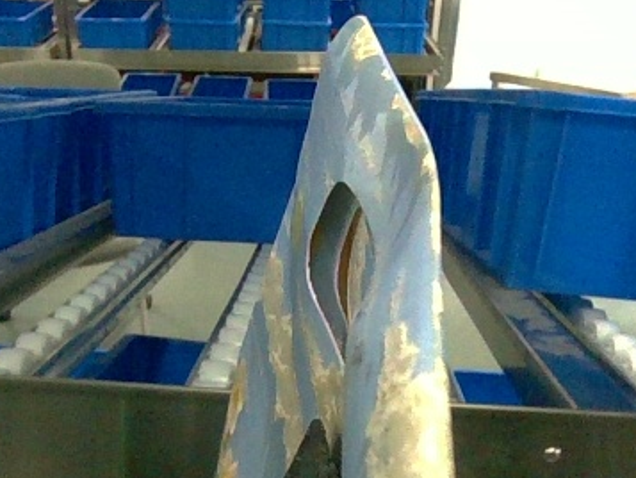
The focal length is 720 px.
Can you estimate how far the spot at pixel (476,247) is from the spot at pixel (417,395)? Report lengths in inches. 26.4 in
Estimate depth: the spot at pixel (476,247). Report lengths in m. 0.727 m
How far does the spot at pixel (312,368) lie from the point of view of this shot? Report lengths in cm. 11.3 cm
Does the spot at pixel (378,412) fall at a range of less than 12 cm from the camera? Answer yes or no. yes
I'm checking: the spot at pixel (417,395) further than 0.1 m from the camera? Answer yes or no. no
